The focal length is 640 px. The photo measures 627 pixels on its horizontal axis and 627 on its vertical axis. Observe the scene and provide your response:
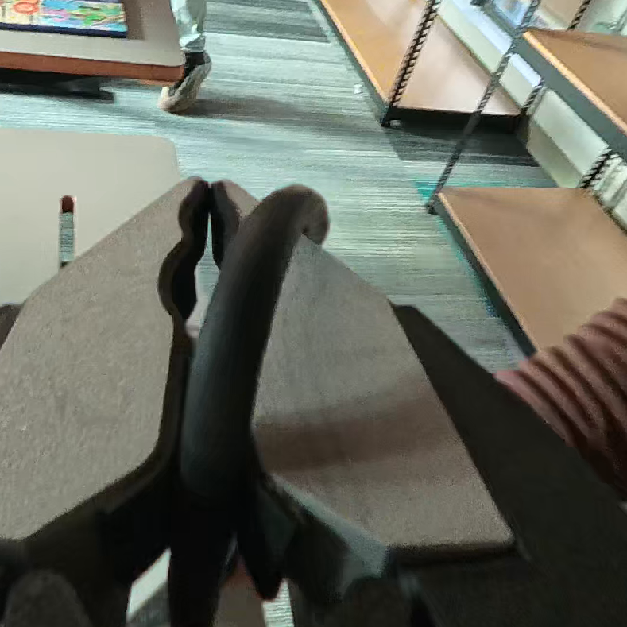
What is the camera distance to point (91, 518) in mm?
66

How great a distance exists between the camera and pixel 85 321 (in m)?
0.088

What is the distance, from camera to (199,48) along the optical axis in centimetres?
215.1

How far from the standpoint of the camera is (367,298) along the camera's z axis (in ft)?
0.328

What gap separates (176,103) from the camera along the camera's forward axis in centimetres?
220.7

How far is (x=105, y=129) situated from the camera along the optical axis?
206.8cm

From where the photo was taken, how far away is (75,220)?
0.806 meters
